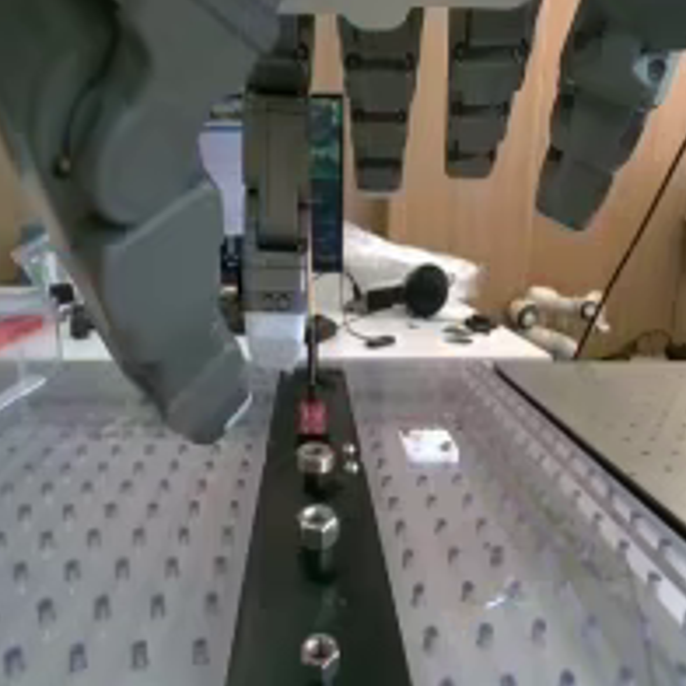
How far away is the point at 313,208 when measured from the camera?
1.185 m

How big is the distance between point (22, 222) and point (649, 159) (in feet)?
12.076

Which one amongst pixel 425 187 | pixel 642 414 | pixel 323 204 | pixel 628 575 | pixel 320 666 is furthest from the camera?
pixel 425 187

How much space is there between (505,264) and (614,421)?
2.540 metres

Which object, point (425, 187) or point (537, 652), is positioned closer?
point (537, 652)

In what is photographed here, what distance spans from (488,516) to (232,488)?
16.2cm

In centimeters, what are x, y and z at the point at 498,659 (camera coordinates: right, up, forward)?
(6.4, -9.8, 19.3)

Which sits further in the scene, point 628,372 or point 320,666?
point 628,372

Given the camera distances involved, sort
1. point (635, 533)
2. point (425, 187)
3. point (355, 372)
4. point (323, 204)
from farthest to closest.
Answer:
point (425, 187)
point (323, 204)
point (355, 372)
point (635, 533)

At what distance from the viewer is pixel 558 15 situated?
8.901ft

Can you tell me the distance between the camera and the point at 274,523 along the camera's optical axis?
0.264 metres

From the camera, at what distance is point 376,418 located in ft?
1.378

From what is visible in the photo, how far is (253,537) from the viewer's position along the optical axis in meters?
0.254

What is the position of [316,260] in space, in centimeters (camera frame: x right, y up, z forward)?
(-6.4, 15.1, 118.3)

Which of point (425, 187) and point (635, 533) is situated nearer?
point (635, 533)

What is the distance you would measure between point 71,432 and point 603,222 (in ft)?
10.376

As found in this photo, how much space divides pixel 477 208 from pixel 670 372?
2.314 m

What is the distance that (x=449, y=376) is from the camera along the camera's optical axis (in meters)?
0.536

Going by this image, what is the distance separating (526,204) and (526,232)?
0.123m

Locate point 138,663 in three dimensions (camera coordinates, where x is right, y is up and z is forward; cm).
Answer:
(-8.2, -9.7, 19.1)

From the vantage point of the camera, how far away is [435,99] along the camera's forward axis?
8.709 feet

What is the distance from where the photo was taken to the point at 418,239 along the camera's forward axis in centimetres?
272.4

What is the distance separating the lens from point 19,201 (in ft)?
8.828
